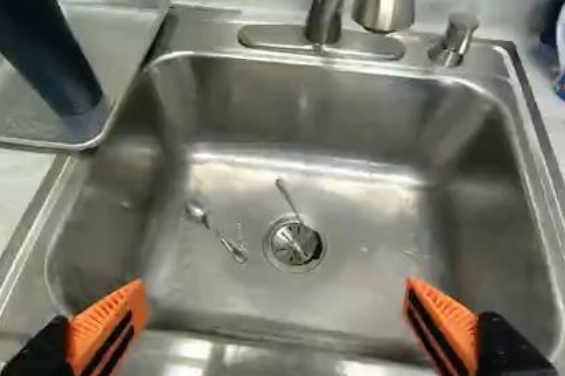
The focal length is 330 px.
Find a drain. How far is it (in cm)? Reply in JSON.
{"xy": [292, 245], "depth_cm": 58.4}
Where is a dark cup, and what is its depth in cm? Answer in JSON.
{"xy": [45, 44], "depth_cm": 35.1}
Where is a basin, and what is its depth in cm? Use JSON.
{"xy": [416, 167], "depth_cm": 60.8}
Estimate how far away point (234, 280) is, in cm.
55.2
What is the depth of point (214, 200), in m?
0.61
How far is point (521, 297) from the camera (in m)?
0.36
